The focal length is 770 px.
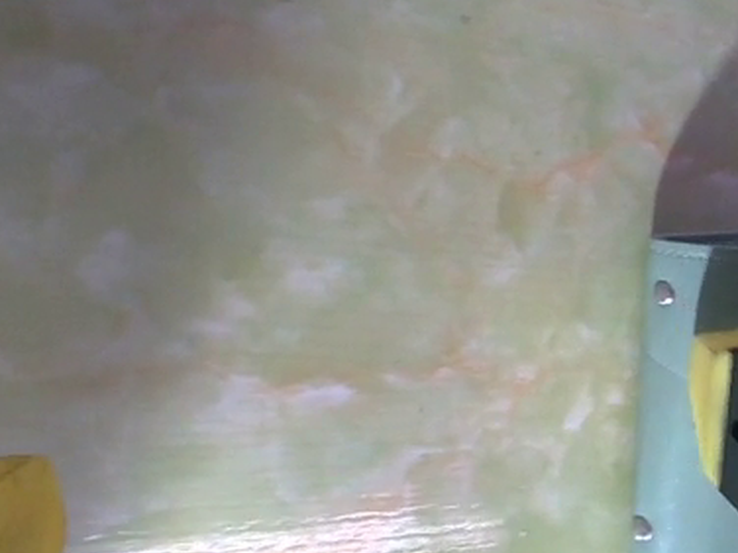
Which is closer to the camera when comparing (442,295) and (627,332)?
(442,295)

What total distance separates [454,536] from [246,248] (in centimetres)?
10.3

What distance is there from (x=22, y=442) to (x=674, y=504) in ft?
0.593

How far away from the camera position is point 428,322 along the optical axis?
0.214 meters

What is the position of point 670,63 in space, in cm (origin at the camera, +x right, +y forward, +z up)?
(9.6, 23.6, 6.8)

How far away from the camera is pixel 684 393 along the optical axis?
0.226 metres

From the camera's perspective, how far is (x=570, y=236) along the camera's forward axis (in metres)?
0.228

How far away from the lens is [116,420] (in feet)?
0.610

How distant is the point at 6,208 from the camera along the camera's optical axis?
171 millimetres

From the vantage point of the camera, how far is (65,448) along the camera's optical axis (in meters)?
0.182

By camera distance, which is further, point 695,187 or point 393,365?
point 695,187

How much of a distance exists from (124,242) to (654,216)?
159 mm

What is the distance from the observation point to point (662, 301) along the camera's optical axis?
229 mm

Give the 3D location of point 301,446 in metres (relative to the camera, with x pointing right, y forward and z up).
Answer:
(-0.017, 0.204, -0.043)

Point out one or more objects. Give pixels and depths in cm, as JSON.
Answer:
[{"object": "holder", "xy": [666, 416], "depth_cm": 23.2}]

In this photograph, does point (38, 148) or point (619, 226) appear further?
point (619, 226)

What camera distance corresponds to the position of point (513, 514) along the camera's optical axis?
0.232m

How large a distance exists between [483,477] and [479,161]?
0.091 m
